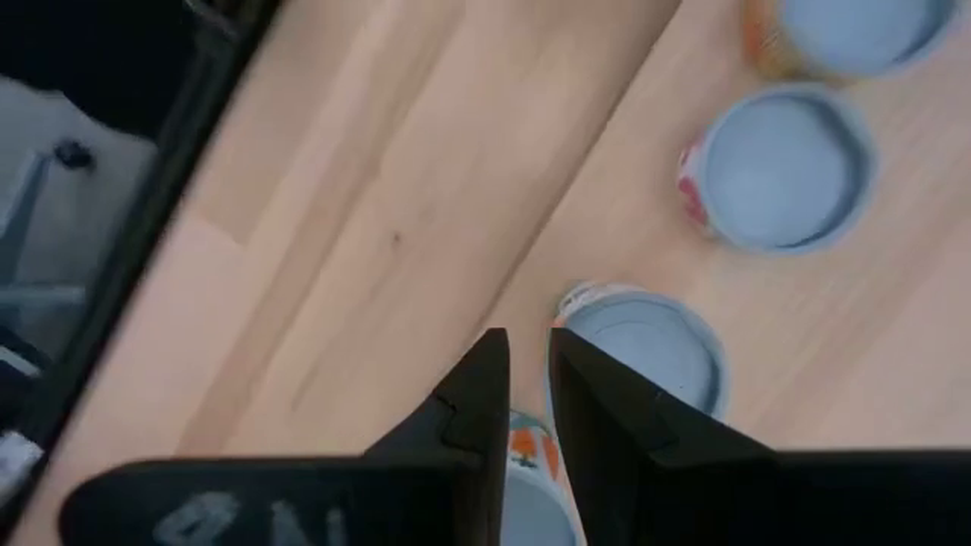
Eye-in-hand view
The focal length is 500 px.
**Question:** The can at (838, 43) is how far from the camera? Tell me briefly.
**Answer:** About 7.0 in.

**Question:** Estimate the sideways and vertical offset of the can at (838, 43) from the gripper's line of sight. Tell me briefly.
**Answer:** 4.7 in to the right and 2.8 in up to line up with the can at (838, 43).

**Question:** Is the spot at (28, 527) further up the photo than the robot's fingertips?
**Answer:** No.

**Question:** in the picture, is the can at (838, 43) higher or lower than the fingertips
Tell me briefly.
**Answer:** In the picture, the can at (838, 43) appears higher than the fingertips.

